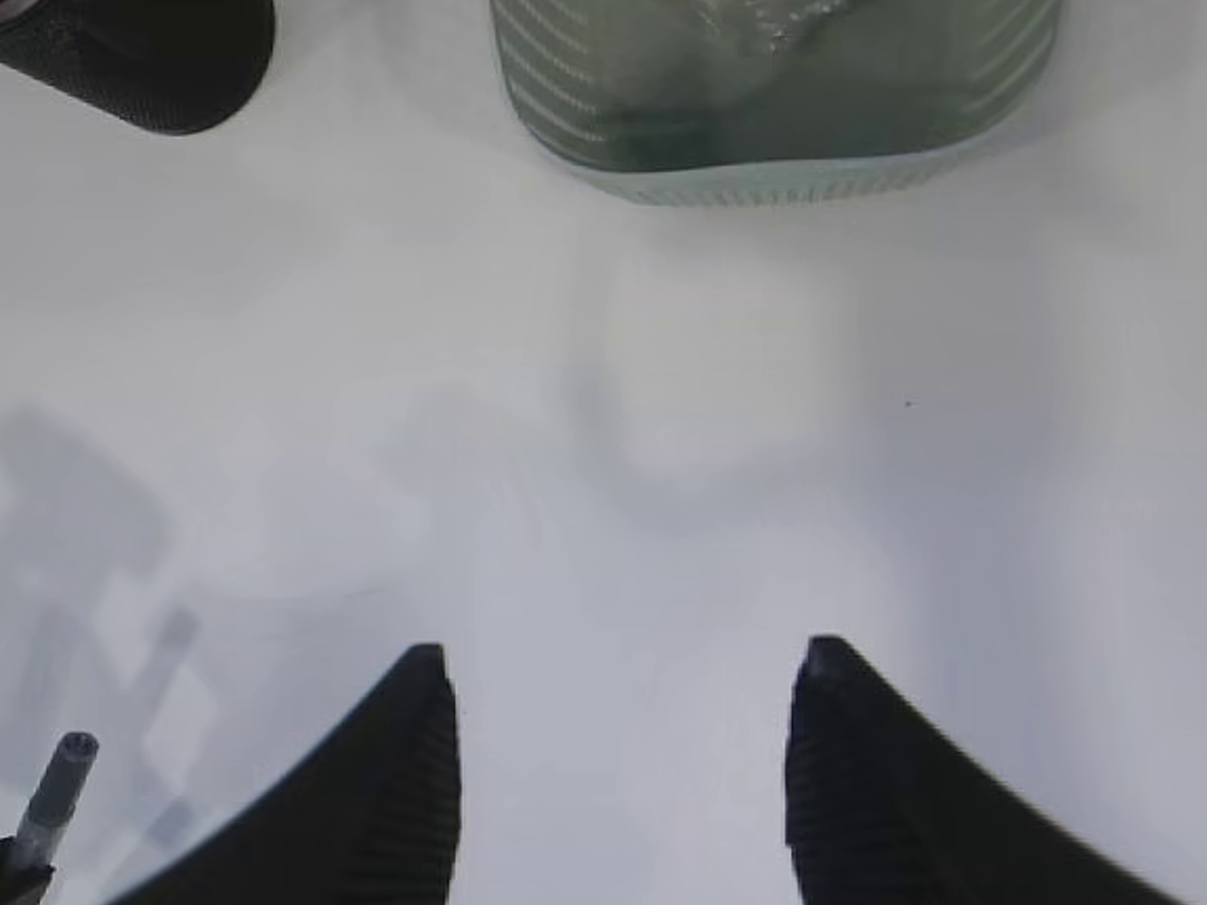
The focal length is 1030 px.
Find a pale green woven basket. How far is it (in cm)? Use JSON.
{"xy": [660, 110], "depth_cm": 36.6}
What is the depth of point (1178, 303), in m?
0.337
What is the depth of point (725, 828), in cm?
36.7
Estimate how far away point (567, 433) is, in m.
0.376
